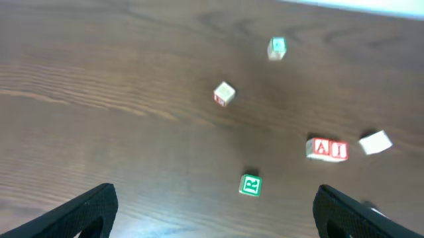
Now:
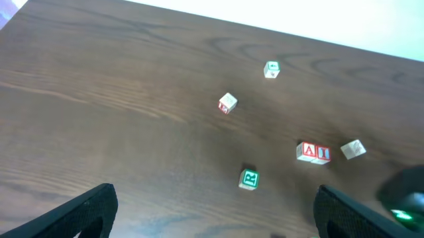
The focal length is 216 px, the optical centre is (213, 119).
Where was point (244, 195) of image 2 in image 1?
[246, 202]
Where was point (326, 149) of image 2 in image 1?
[343, 145]
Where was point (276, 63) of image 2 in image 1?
[282, 40]
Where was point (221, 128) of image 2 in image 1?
[218, 124]
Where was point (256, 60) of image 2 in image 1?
[257, 37]
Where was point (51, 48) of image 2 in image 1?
[19, 40]
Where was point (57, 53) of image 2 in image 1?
[27, 46]
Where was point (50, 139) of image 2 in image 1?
[27, 148]
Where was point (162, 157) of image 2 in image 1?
[152, 162]
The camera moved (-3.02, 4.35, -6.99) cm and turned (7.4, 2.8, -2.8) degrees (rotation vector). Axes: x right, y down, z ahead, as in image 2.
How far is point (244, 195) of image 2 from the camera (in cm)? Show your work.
Match in image 1: (246, 202)
Lens distortion: small
With the camera's turn undone = (246, 202) rotated by (-7.4, -2.8, 2.8) degrees = (232, 237)
Shift in y = 237 − 195 = 42 px
Pixels from centre = 237 − 119 = 118 px
Depth = (focal length × move down − pixels from centre × move ahead) / shift = (216 × 4.35 − 118 × (-6.99)) / 42 = (939.6 − (-824.82)) / 42 = 1764.42 / 42 = 42.0 cm
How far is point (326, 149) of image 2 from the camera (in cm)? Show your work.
Match in image 1: (343, 145)
Lens distortion: small
With the camera's turn undone = (343, 145) rotated by (-7.4, -2.8, 2.8) degrees = (330, 179)
Shift in y = 179 − 149 = 30 px
Pixels from centre = 179 − 119 = 60 px
Depth = (focal length × move down − pixels from centre × move ahead) / shift = (216 × 4.35 − 60 × (-6.99)) / 30 = (939.6 − (-419.4)) / 30 = 1359 / 30 = 45.3 cm
